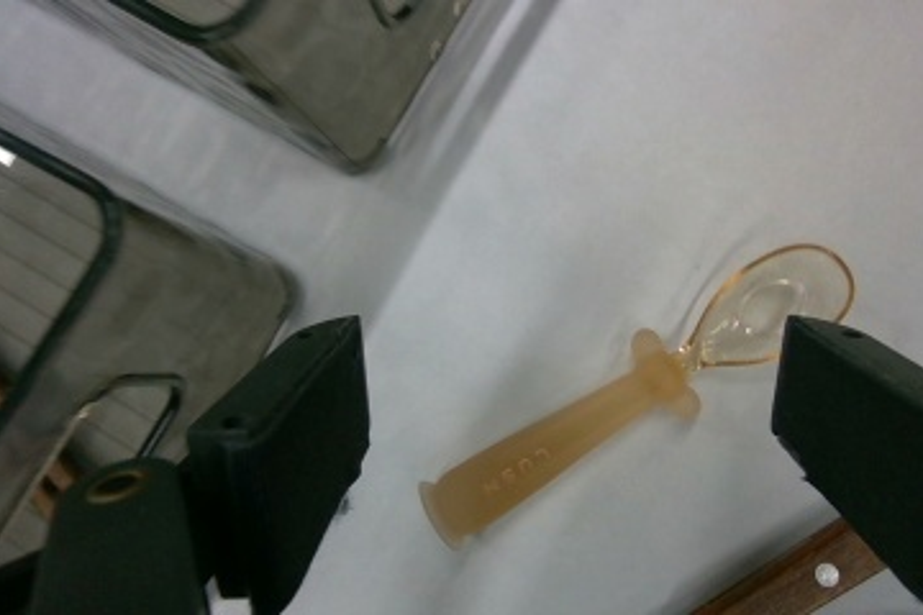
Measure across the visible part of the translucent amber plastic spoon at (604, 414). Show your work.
Physical size ≈ 13.7 cm
Endpoints: (437, 526), (840, 258)
Apparent size = sqrt((840 - 437)^2 + (526 - 258)^2) = 484 px
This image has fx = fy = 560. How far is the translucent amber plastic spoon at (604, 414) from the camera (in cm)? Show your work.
Distance = focal length * physical size / apparent size = 560 * 13.7 / 484 = 15.9 cm
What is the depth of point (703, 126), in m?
0.168
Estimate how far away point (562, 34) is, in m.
0.174
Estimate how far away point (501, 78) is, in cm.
17.4
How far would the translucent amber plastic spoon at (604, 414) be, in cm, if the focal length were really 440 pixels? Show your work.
Distance = focal length * physical size / apparent size = 440 * 13.7 / 484 = 12.5 cm
